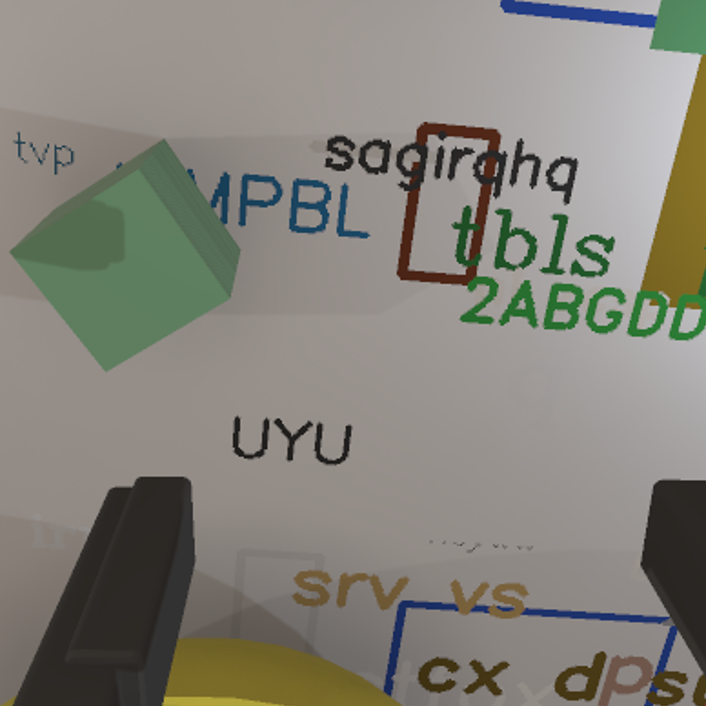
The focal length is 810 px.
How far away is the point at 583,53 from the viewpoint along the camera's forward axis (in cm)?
20.5

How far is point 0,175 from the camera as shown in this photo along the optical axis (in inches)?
8.25

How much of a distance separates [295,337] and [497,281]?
6.0 cm

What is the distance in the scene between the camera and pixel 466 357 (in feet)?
0.79

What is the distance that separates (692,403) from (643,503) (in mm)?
38

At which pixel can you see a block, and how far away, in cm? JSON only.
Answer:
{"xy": [131, 257], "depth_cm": 18.4}

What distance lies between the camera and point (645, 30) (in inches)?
8.03

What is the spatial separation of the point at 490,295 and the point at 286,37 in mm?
92

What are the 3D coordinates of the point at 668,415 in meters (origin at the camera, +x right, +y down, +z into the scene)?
(0.097, 0.019, 0.254)

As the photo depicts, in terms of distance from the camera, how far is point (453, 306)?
234 millimetres

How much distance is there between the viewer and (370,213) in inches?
8.68

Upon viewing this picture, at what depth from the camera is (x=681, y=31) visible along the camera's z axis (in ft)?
0.67

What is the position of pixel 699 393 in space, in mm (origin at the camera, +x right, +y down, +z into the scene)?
(105, 12, 252)

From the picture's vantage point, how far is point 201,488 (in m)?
0.26
